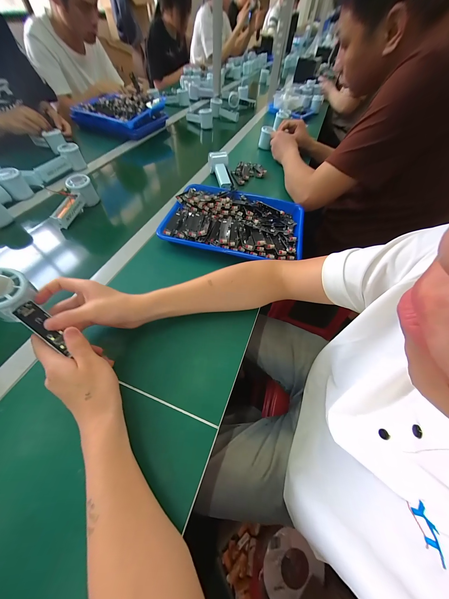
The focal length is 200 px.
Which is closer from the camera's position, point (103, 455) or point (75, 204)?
point (103, 455)

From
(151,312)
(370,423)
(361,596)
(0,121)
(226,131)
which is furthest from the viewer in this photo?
(226,131)

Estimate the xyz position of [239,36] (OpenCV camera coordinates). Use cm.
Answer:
(11.0, -190.5, 146.7)

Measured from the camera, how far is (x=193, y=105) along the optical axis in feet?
3.550

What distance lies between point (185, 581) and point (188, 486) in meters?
0.067

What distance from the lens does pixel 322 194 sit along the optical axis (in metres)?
0.536

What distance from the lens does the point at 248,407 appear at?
72.0cm

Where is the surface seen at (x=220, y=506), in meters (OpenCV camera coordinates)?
(-0.008, 0.367, 0.360)

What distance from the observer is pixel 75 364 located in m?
0.243

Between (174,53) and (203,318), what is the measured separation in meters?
1.911

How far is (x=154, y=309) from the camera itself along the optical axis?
0.321 meters

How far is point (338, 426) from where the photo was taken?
0.873 ft

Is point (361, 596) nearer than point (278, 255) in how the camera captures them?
Yes

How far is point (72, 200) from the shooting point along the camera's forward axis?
498mm

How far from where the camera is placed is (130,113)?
31.87 inches

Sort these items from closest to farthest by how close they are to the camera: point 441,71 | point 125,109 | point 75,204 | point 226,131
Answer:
point 441,71 → point 75,204 → point 125,109 → point 226,131

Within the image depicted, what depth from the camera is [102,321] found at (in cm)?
29.0

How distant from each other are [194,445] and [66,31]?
158.9cm

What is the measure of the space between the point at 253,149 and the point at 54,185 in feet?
2.462

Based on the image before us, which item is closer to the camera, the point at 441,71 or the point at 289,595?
the point at 441,71

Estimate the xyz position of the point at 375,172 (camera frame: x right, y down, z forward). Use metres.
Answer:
(0.348, -0.294, 0.467)

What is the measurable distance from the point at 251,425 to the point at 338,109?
5.098ft

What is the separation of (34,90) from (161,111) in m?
0.469
